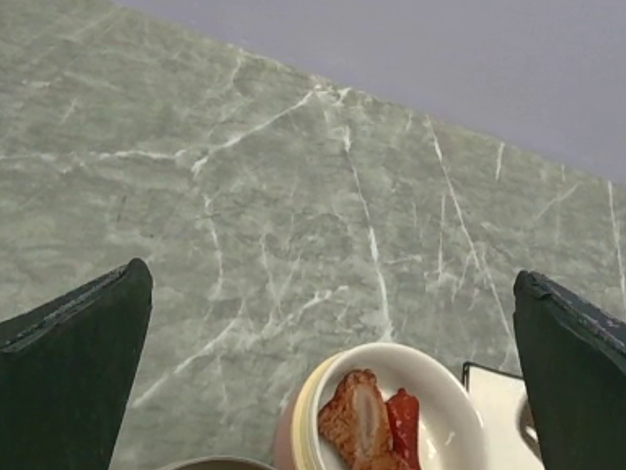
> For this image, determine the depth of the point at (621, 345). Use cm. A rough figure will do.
9 cm
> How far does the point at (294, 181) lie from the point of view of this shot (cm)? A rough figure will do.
50 cm
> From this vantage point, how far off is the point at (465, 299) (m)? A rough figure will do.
0.50 m
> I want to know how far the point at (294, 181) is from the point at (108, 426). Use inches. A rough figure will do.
15 in
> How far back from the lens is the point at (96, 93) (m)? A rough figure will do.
0.47 m
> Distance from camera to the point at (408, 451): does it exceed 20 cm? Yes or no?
yes
